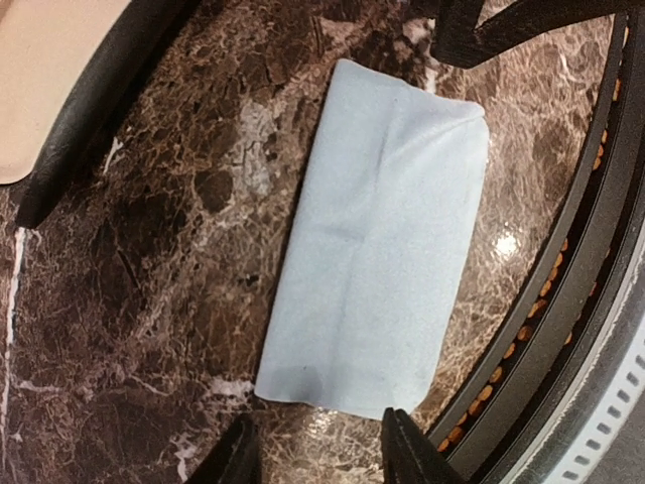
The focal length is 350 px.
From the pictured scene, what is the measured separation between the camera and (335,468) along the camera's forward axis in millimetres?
130

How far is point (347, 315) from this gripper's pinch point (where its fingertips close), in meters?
0.046

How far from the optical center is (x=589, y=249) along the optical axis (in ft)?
0.421

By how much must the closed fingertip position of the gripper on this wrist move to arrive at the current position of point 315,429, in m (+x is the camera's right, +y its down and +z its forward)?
(-0.002, 0.023, 0.037)

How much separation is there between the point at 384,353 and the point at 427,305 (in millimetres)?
25

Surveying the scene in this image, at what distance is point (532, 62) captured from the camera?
5.02 inches

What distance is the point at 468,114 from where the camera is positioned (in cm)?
12.8

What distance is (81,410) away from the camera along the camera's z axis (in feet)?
0.423

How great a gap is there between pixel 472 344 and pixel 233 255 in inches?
4.05

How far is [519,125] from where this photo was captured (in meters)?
0.128

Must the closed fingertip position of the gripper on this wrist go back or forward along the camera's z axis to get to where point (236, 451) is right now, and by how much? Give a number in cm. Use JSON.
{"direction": "back", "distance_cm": 2.0}

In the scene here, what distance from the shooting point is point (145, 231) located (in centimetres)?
12.8

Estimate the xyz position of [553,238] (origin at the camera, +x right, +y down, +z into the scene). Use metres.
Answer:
(0.107, -0.002, 0.129)

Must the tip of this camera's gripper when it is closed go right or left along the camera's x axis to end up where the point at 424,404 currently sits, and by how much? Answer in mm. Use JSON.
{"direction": "right", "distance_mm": 44}

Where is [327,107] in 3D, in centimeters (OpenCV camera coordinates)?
(0.5, -5.3, 12.8)

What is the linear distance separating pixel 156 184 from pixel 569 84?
0.199 metres

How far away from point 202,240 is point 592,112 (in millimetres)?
196

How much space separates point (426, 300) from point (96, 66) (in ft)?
0.459

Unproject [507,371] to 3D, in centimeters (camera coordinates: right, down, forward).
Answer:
(8.7, 5.8, 13.2)

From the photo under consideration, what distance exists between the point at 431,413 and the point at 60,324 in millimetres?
172

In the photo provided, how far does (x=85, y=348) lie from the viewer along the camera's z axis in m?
0.129

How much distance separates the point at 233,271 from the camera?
0.128 m
